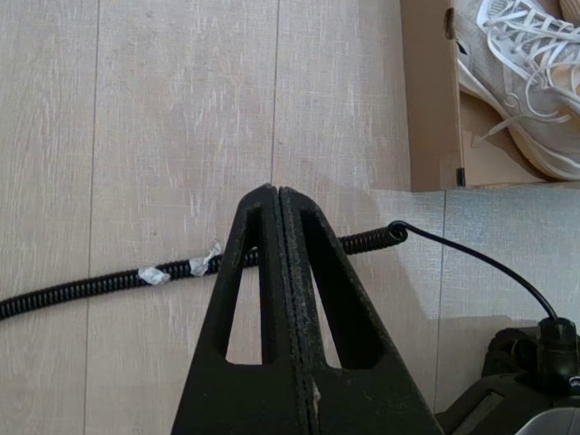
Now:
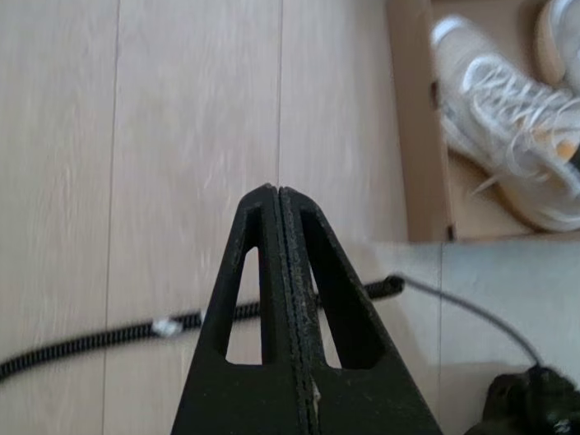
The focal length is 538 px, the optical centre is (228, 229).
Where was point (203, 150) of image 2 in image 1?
[194, 87]
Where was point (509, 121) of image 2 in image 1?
[527, 57]
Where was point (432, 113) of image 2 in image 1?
[446, 44]
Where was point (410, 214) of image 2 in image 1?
[415, 159]
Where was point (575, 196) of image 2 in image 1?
out of view
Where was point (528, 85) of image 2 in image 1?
[549, 18]
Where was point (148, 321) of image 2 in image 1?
[133, 269]
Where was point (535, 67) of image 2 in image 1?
[557, 1]
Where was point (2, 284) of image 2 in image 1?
out of view
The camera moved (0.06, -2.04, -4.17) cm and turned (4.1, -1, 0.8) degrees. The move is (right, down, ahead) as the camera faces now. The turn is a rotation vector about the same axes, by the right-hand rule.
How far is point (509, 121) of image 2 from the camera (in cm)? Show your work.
Same point in image 1: (527, 57)
Lens distortion: small
With the camera's turn undone = (527, 57) rotated by (-4.1, 1, -0.8) degrees = (531, 93)
Shift in y = 93 − 121 = -28 px
Pixels from centre = 93 − 229 = -136 px
Depth = (focal length × move down − pixels from centre × move ahead) ÷ shift = (538 × (-2.04) − (-136) × (-4.17)) ÷ (-28) = (-1097.52 − 567.12) ÷ (-28) = -1664.64 ÷ (-28) = 59.5 cm
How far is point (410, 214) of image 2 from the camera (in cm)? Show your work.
Same point in image 1: (415, 159)
Lens distortion: small
With the camera's turn undone = (415, 159) rotated by (-4.1, 1, -0.8) degrees = (424, 195)
Shift in y = 195 − 214 = -19 px
Pixels from centre = 195 − 229 = -34 px
Depth = (focal length × move down − pixels from centre × move ahead) ÷ shift = (538 × (-2.04) − (-34) × (-4.17)) ÷ (-19) = (-1097.52 − 141.78) ÷ (-19) = -1239.3 ÷ (-19) = 65.2 cm
